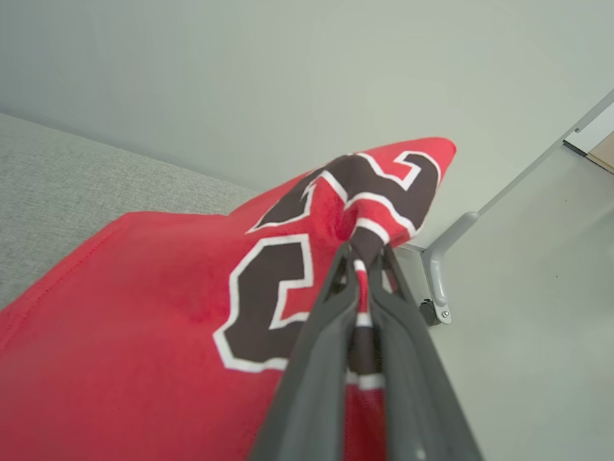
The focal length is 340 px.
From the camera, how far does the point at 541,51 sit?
490 mm

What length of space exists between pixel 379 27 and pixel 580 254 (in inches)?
67.66

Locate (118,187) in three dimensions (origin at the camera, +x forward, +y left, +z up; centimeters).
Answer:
(27.0, 13.8, 3.2)

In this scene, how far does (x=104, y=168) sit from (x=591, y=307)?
1712 mm

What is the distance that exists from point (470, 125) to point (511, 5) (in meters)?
0.199

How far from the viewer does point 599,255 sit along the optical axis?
1.652m

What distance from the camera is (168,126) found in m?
0.600

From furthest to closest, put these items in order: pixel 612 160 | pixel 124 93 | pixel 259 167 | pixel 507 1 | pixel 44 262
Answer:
pixel 612 160 → pixel 259 167 → pixel 124 93 → pixel 507 1 → pixel 44 262

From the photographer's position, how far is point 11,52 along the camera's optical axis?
1.679 ft

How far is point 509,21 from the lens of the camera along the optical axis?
45.9 cm

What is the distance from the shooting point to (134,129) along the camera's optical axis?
60.6cm

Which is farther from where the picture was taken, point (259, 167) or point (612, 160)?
point (612, 160)

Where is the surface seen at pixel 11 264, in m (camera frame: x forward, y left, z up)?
(0.205, 0.162, -0.019)

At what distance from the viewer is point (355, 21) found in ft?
1.534

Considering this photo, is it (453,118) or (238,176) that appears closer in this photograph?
(453,118)

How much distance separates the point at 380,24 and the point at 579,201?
2312mm

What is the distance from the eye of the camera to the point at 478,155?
2.123ft
